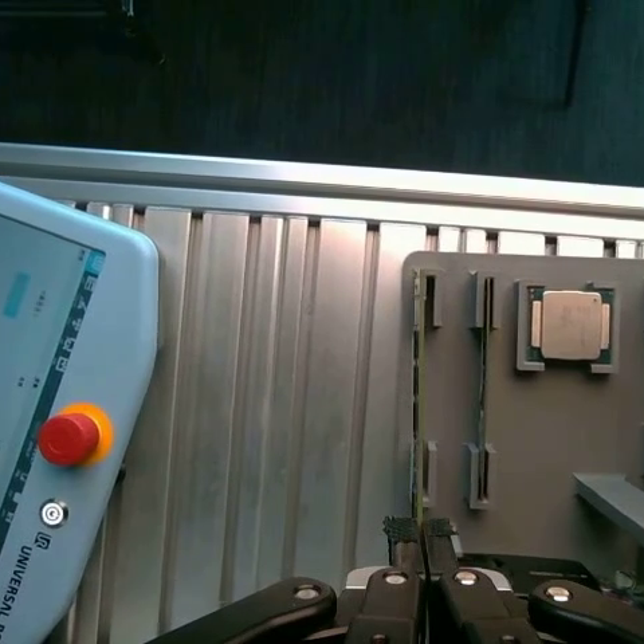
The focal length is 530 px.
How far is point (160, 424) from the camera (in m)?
0.351
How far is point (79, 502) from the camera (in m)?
0.312
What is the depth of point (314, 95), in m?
1.227
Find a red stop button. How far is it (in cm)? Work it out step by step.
Pixel: (69, 436)
Endpoints: (69, 413), (69, 466)
Size in the image = 466 - 413 = 53 px
True size ≈ 2.9 cm
Depth = focal length · true size / size in the image = 530 · 2.9 / 53 = 29.0 cm
